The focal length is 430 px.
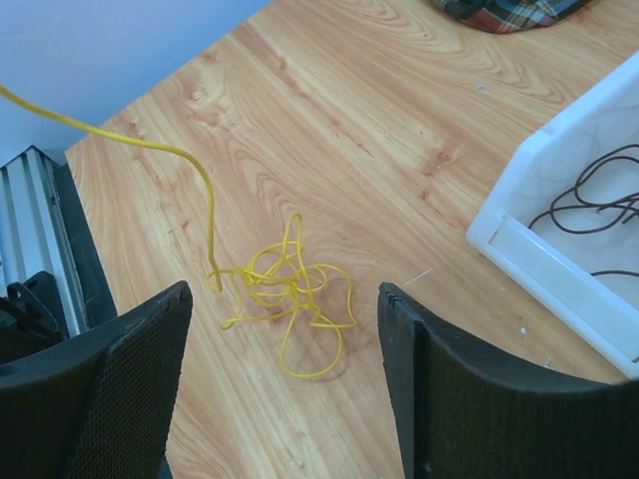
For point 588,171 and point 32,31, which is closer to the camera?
point 588,171

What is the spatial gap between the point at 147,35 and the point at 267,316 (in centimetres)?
38.8

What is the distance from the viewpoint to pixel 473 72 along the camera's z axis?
1.201 ft

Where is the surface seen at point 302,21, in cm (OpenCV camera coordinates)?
(-2.0, -24.2, 47.2)

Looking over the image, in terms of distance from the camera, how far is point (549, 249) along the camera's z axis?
233mm

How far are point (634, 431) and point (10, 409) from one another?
7.1 cm

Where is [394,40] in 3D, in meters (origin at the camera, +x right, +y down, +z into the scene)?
(0.072, -0.192, 0.413)

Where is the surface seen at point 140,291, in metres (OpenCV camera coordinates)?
(-0.154, 0.045, 0.362)

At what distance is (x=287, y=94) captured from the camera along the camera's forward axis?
1.392 feet

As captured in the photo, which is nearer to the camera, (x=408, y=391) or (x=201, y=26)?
(x=408, y=391)

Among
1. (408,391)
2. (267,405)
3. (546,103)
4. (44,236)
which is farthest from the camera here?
(44,236)

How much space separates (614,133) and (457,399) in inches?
10.50

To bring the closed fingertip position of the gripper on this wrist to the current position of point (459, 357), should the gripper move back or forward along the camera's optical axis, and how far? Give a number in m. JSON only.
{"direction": "back", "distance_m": 0.066}

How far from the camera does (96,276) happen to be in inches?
15.43

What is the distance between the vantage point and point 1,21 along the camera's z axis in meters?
0.418

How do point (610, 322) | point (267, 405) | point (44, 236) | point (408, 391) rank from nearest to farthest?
point (408, 391), point (610, 322), point (267, 405), point (44, 236)

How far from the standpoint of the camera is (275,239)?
346mm

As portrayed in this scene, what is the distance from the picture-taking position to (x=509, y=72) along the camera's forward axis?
355 mm

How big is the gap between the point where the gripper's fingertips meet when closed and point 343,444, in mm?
155

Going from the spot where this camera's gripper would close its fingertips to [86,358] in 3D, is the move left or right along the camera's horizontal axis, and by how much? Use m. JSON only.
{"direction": "left", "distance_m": 0.032}

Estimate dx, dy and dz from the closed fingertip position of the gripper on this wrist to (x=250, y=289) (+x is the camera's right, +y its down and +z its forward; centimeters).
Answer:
(-4.2, 2.0, 18.1)

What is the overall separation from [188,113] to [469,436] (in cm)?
45.4

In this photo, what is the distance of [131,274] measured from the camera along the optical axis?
374mm

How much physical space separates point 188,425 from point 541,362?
0.230 meters

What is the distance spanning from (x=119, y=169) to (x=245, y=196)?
16.9 cm

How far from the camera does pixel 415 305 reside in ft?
0.398

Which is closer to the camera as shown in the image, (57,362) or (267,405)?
(57,362)
